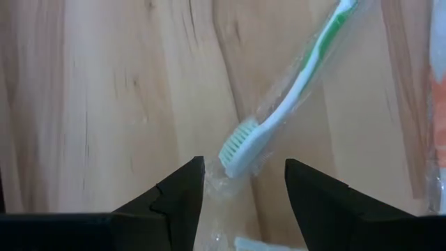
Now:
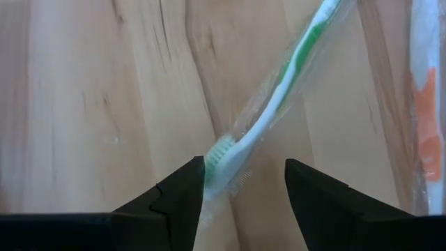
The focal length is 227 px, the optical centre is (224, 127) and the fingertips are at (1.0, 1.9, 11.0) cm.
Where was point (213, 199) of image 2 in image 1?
[235, 178]
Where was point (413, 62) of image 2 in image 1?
[433, 53]
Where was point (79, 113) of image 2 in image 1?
[110, 93]
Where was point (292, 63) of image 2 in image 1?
[315, 50]
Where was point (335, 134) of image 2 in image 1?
[353, 122]
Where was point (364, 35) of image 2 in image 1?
[385, 25]
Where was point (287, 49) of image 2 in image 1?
[311, 36]
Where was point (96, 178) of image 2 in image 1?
[125, 157]
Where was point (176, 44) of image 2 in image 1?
[203, 31]
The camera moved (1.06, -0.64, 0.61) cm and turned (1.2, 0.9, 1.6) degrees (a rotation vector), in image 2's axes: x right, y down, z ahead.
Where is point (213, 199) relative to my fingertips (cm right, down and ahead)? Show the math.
Same point in image 1: (235, 178)
Lens distortion: small
With the camera's turn undone = (235, 178) rotated by (-1.2, -0.9, -1.6) degrees = (233, 183)
Shift in x = 233 - 213 = 20 px
Pixels from centre = 233 - 224 = 9 px
Depth = (focal length * move right - pixels from centre * move ahead) / shift = (227 * 1.06 - 9 * 0.61) / 20 = (240.62 - 5.49) / 20 = 235.13 / 20 = 11.8 cm
Right of the camera = (x - centre x) * depth / focal length = (213 - 224) * 11.8 / 227 = -0.6 cm
Down from the camera = (y - centre y) * depth / focal length = (199 - 127) * 11.8 / 227 = 3.7 cm
From the fingertips = (right, down, depth) - fingertips = (-0.6, 3.7, 11.8) - (1.0, 1.9, 11.0) = (-1.6, 1.8, 0.8) cm
Between the fingers? no
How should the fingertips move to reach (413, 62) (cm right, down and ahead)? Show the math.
Same point in image 1: (433, 53)
Lens distortion: small
With the camera's turn undone = (433, 53) rotated by (-1.2, -0.9, -1.6) degrees = (423, 54)
Shift in x = 423 - 413 = 10 px
Pixels from centre = 423 - 224 = 199 px
Depth = (focal length * move right - pixels from centre * move ahead) / shift = (227 * 1.06 - 199 * 0.61) / 10 = (240.62 - 121.39) / 10 = 119.23 / 10 = 11.9 cm
Right of the camera = (x - centre x) * depth / focal length = (413 - 224) * 11.9 / 227 = 9.9 cm
Down from the camera = (y - centre y) * depth / focal length = (62 - 127) * 11.9 / 227 = -3.4 cm
From the fingertips = (right, down, depth) - fingertips = (9.9, -3.4, 11.9) - (1.0, 1.9, 11.0) = (8.9, -5.3, 0.9) cm
Between the fingers? no
